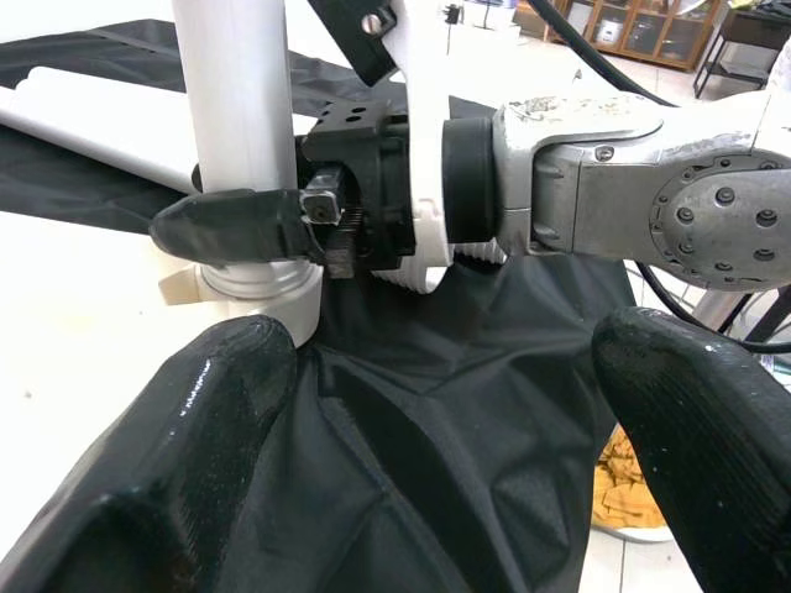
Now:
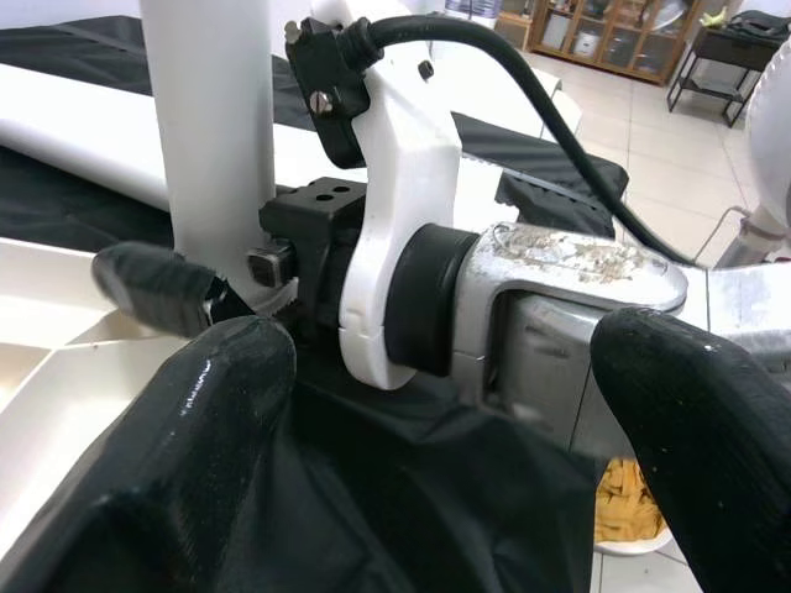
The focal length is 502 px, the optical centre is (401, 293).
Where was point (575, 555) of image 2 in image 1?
[571, 496]
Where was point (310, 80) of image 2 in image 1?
moved
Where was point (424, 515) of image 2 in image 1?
[431, 459]
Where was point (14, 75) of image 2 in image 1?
[56, 77]
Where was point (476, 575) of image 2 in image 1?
[478, 509]
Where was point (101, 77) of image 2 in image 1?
[133, 76]
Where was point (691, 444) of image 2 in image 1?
on the gripper
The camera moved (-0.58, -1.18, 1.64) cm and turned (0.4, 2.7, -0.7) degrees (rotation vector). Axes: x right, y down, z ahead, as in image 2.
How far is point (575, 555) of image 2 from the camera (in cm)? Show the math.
In image 1: (571, 496)
Lens distortion: small
Without the rotation = (571, 496) rotated by (-0.4, -2.7, 0.7) degrees = (543, 499)
Shift in y = 499 - 555 = -56 px
Pixels from centre = 499 - 293 = 206 px
Depth = (focal length * move down - pixels from centre * move ahead) / shift = (502 * (-1.18) - 206 * 1.64) / (-56) = (-592.36 - 337.84) / (-56) = -930.2 / (-56) = 16.6 cm
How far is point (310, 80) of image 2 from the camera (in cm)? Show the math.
In image 1: it moved, so can't triangulate
Depth by eye ≈ 14.4 cm
